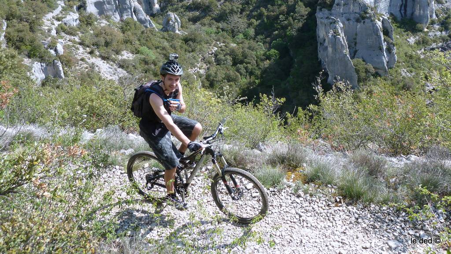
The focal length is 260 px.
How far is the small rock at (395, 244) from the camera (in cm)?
284.2
